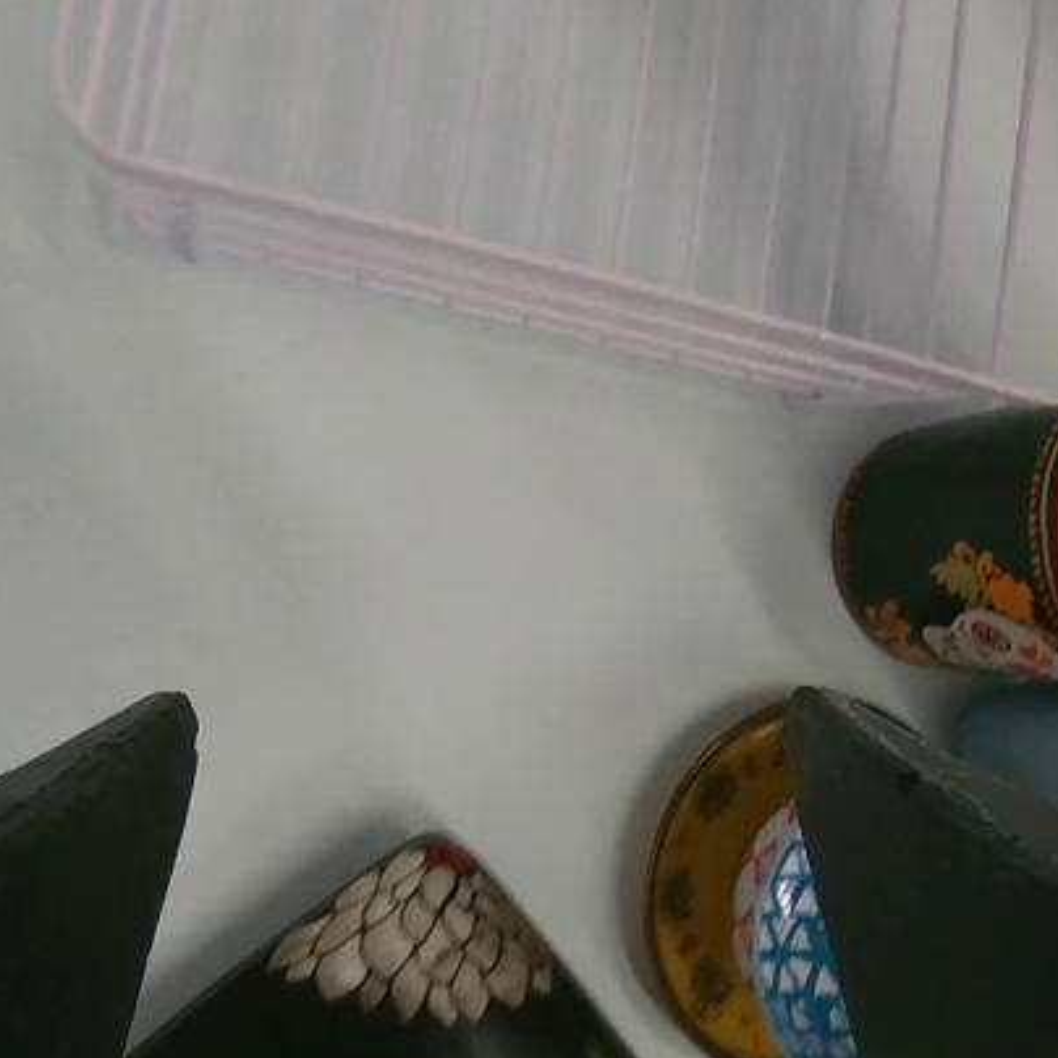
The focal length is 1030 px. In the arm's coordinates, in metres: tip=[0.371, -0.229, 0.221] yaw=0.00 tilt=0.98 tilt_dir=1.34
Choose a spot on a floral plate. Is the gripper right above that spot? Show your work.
Floral plate: at (417, 975)
Spot straight below the gripper: (307, 661)
Gap right in the picture ≈ 0.035 m
Gap up in the picture ≈ -0.106 m
Picture right, in the arm's axes = (cos(yaw), sin(yaw)) = (cos(0.00), sin(0.00)) = (1.000, 0.000)
Picture up, in the arm's axes = (-sin(yaw), cos(yaw)) = (0.000, 1.000)
Move = gap right * picture right + gap up * picture up = 0.035 * (1.000, 0.000) + (-0.106) * (0.000, 1.000) = (0.035, -0.106) m
Target = tip + move = (0.371, -0.229) + (0.035, -0.106) = (0.406, -0.335) m
Distance to move = sqrt(0.035^2 + (-0.106)^2) = 0.112 m
Lined up (within 0.02 m)? 0.112 >= 0.02, so no
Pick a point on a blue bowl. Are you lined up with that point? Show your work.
Blue bowl: at (794, 975)
Spot straight below the gripper: (307, 661)
Gap right in the picture ≈ 0.147 m
Gap up in the picture ≈ -0.103 m
Picture right, in the arm's axes = (cos(yaw), sin(yaw)) = (cos(0.00), sin(0.00)) = (1.000, 0.000)
Picture up, in the arm's axes = (-sin(yaw), cos(yaw)) = (0.000, 1.000)
Move = gap right * picture right + gap up * picture up = 0.147 * (1.000, 0.000) + (-0.103) * (0.000, 1.000) = (0.147, -0.103) m
Target = tip + move = (0.371, -0.229) + (0.147, -0.103) = (0.518, -0.332) m
Distance to move = sqrt(0.147^2 + (-0.103)^2) = 0.179 m
Lined up (within 0.02 m)? 0.179 >= 0.02, so no
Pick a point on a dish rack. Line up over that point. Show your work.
Dish rack: at (813, 176)
Spot straight below the gripper: (307, 661)
Gap right in the picture ≈ 0.205 m
Gap up in the picture ≈ 0.194 m
Picture right, in the arm's axes = (cos(yaw), sin(yaw)) = (cos(0.00), sin(0.00)) = (1.000, 0.000)
Picture up, in the arm's axes = (-sin(yaw), cos(yaw)) = (0.000, 1.000)
Move = gap right * picture right + gap up * picture up = 0.205 * (1.000, 0.000) + 0.194 * (0.000, 1.000) = (0.205, 0.194) m
Target = tip + move = (0.371, -0.229) + (0.205, 0.194) = (0.576, -0.035) m
Distance to move = sqrt(0.205^2 + 0.194^2) = 0.282 m
Lined up before the move (within 0.02 m)? 0.282 >= 0.02, so no
